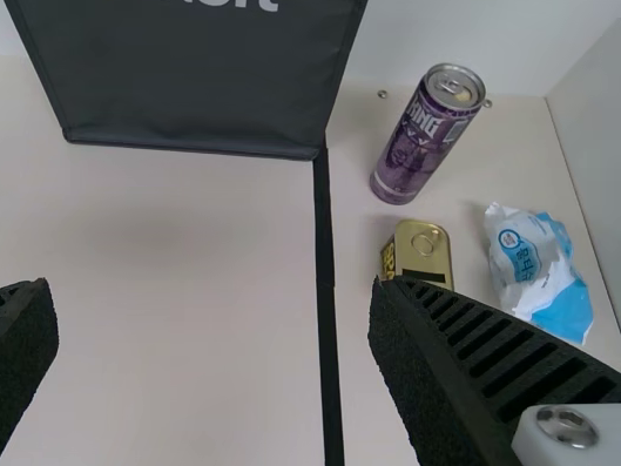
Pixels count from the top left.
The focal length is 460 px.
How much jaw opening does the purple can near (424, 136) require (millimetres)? 57 mm
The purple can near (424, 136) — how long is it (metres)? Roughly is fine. 0.16 m
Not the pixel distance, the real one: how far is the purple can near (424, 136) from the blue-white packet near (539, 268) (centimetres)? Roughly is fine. 17 cm
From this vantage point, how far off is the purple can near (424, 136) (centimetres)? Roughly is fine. 42 cm
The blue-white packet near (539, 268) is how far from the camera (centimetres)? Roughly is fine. 43 cm
